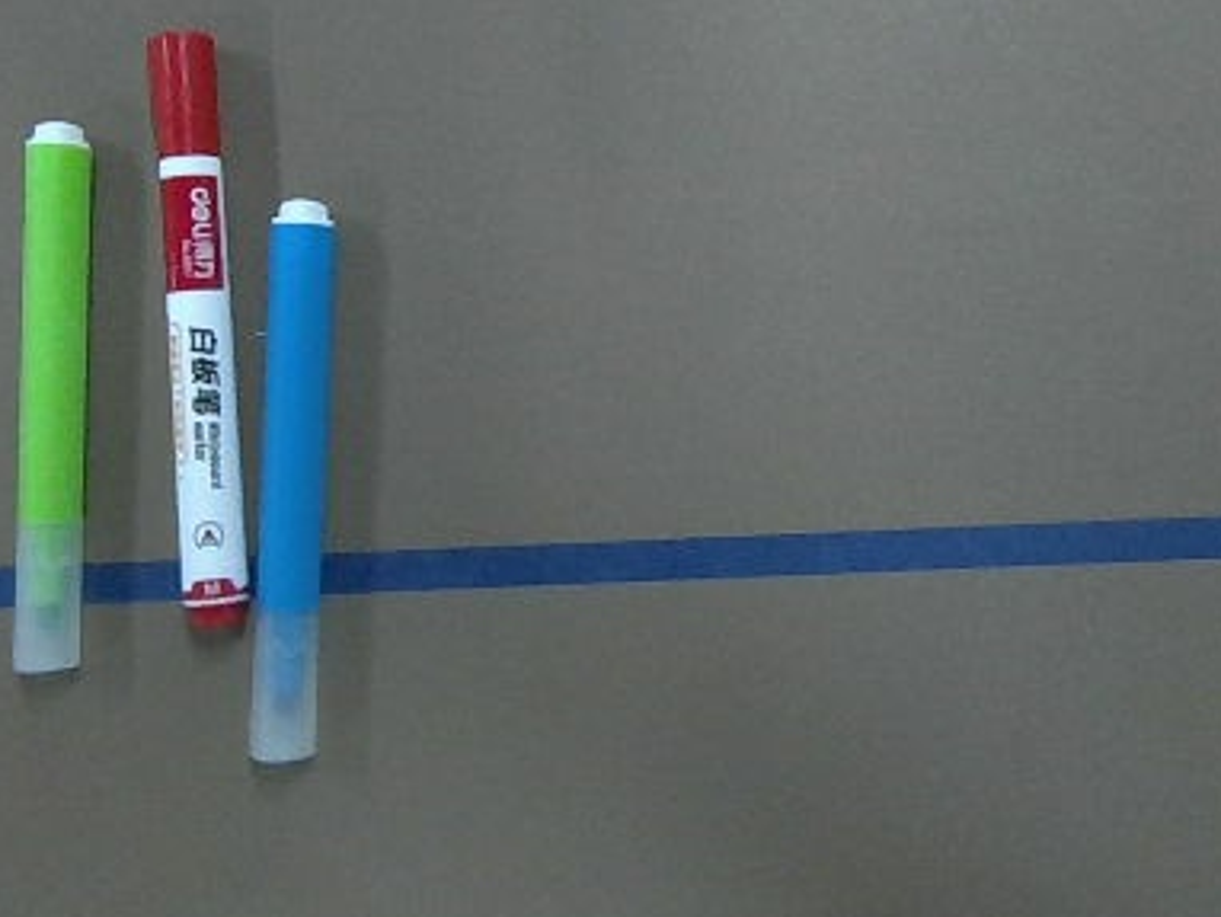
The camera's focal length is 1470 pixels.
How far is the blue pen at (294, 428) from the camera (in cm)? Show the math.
Actual size ≈ 13.4 cm
Edges: (280, 762), (304, 201)
Size in pixels = √((304 - 280)² + (762 - 201)²) = 562 px
Depth = focal length × actual size / size in pixels = 1470 × 13.4 / 562 = 35.0 cm
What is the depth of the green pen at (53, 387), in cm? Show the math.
Actual size ≈ 13.5 cm
Edges: (47, 673), (59, 123)
Size in pixels = √((59 - 47)² + (673 - 123)²) = 550 px
Depth = focal length × actual size / size in pixels = 1470 × 13.5 / 550 = 36.1 cm
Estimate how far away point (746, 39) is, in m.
0.365
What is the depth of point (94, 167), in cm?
37.2
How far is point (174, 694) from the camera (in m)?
0.362
